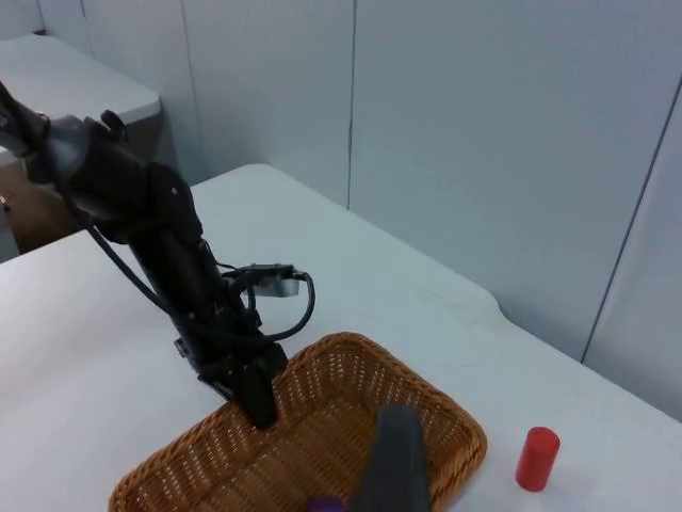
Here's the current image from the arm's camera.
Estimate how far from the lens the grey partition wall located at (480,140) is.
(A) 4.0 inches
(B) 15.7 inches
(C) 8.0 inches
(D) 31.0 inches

(D)

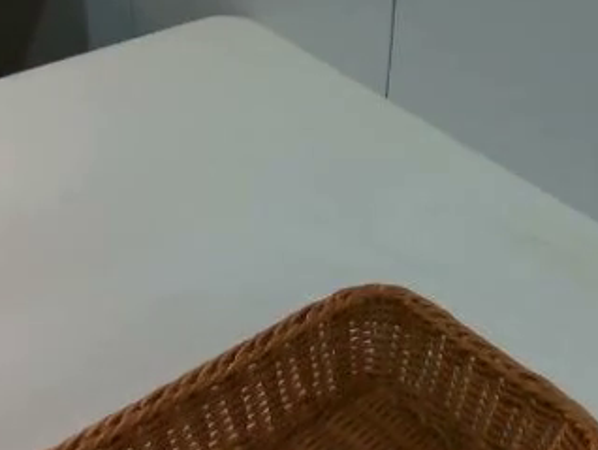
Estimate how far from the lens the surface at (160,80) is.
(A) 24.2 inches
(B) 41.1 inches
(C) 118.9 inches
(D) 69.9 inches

(B)

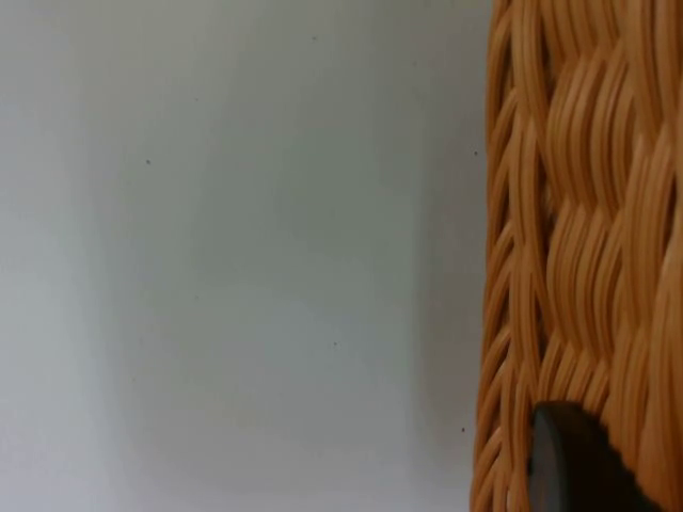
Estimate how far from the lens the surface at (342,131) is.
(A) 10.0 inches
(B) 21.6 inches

(A)

